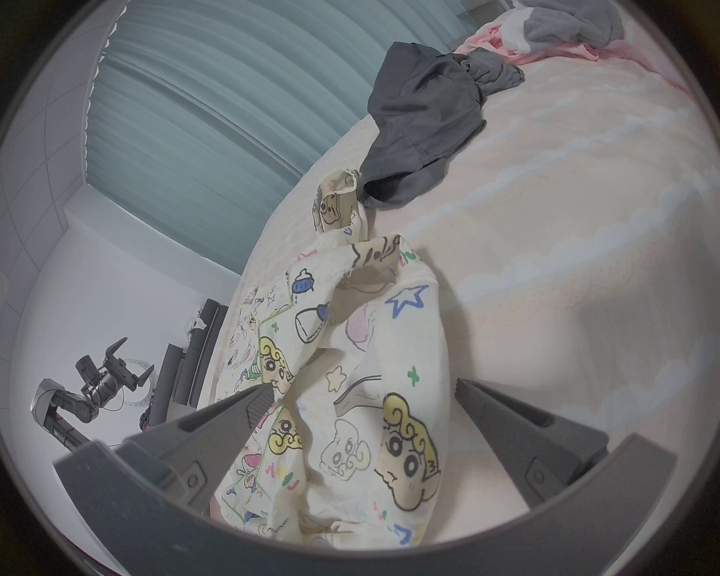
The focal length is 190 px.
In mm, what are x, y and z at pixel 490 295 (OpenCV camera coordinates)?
(72, 4, 94)

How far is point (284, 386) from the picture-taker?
5.40 inches

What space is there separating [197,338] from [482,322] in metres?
2.492

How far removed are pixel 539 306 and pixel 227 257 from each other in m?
2.641

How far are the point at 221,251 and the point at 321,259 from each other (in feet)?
8.157

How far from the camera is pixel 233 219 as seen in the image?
5.329ft

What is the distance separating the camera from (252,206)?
151.6cm

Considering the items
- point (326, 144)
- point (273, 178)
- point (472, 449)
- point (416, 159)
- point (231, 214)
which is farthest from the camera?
point (231, 214)

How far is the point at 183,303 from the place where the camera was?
6.038 ft

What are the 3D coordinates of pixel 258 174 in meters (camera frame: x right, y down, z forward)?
(-0.794, -0.889, 1.273)

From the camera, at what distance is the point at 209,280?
2005 millimetres

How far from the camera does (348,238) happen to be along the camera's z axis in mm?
185

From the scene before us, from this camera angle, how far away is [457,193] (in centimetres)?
14.4

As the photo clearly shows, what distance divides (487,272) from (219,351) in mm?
809

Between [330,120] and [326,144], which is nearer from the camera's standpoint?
[330,120]

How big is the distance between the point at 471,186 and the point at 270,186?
1.655 m

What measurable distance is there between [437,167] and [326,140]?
132.4cm

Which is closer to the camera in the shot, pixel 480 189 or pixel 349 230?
pixel 480 189

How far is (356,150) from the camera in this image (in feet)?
1.477

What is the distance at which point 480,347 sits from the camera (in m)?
0.087

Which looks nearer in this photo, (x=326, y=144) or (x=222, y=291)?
(x=326, y=144)

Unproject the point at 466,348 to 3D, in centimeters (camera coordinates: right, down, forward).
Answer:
(5.6, 3.2, 9.2)

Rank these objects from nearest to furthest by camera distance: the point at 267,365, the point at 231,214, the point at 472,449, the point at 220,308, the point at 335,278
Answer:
the point at 472,449, the point at 335,278, the point at 267,365, the point at 231,214, the point at 220,308
